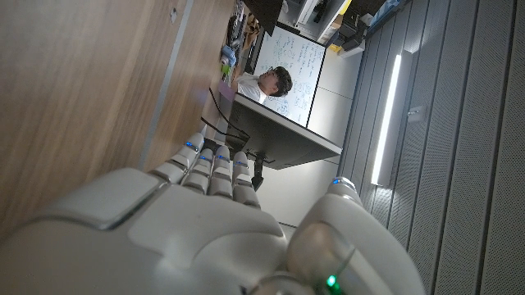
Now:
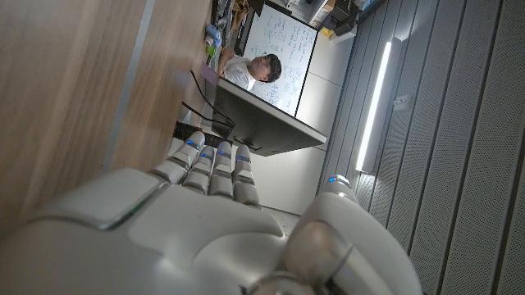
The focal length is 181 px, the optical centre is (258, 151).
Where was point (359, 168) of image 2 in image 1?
[375, 181]
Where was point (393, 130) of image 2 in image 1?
[409, 142]
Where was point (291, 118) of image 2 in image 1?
[303, 128]
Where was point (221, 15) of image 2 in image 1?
[235, 37]
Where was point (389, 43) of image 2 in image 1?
[399, 55]
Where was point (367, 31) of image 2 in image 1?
[375, 45]
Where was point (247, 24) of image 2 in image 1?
[257, 44]
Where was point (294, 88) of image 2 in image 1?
[304, 102]
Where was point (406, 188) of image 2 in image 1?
[427, 201]
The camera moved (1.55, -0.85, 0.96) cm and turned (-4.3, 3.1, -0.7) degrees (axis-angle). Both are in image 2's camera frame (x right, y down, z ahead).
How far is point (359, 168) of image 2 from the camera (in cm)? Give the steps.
Match in image 1: (375, 181)
Lens distortion: small
With the camera's turn undone = (375, 181) rotated by (4.3, -3.1, 0.7) degrees = (360, 168)
Shift in x = 360 − 359 = 1 px, too small to triangulate
Estimated depth ≈ 176.8 cm
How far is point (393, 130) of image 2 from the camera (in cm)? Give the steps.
Match in image 1: (409, 142)
Lens distortion: small
With the camera's turn undone = (409, 142) rotated by (4.3, -3.1, 0.7) degrees = (394, 131)
Shift in x = 394 − 393 = 1 px, too small to triangulate
Estimated depth ≈ 164.1 cm
